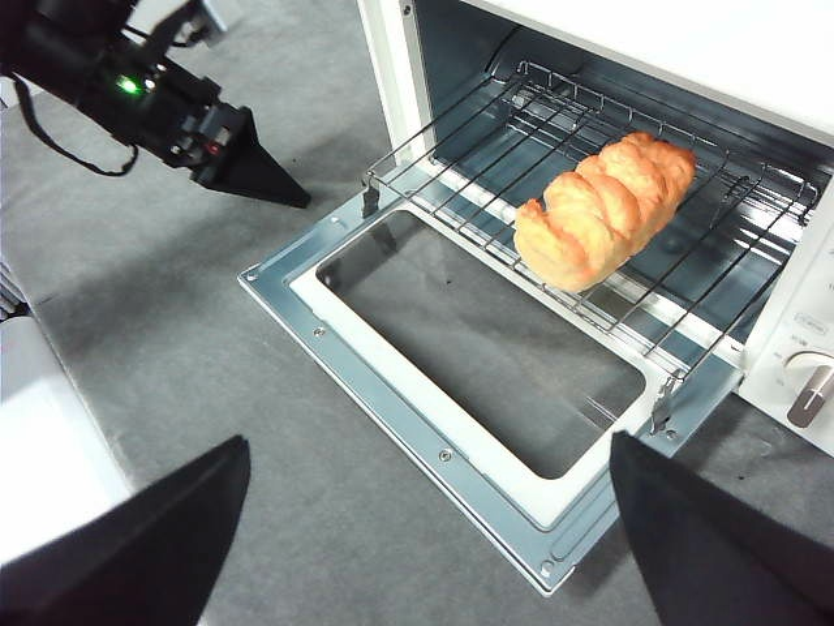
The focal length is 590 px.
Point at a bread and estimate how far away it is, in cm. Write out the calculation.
Pixel: (609, 205)
Opposite edges: (530, 267), (680, 147)
Span in the image = sqrt((680 - 530)^2 + (267 - 147)^2) = 192 px
Actual span: about 10.5 cm
Distance from the camera = focal length * actual span / span in the image = 590 * 10.5 / 192 = 32.3 cm
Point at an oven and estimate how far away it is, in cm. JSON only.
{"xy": [502, 378], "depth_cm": 39.1}
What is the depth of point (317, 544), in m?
0.342
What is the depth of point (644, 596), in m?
0.307
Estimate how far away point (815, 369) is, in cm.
27.7
